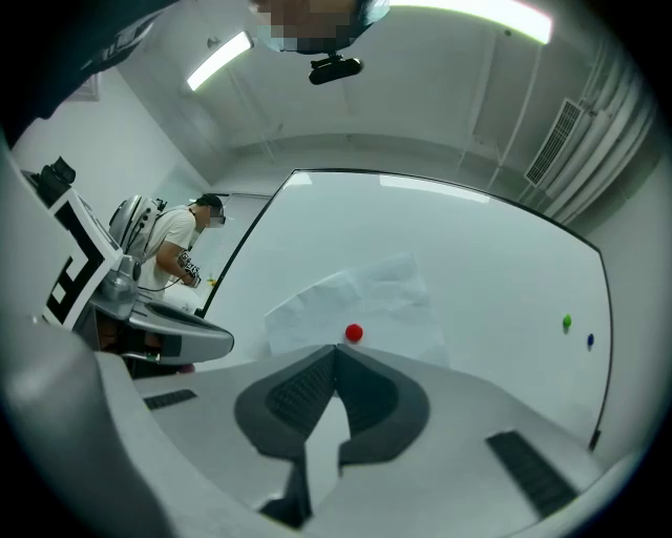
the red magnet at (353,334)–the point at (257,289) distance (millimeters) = 237
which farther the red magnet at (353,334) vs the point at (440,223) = point at (440,223)
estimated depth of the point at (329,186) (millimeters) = 441
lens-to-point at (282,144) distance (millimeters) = 2076
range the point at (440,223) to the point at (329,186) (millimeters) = 318
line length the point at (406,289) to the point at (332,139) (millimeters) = 2344
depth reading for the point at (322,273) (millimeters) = 323
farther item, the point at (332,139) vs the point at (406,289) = point at (332,139)
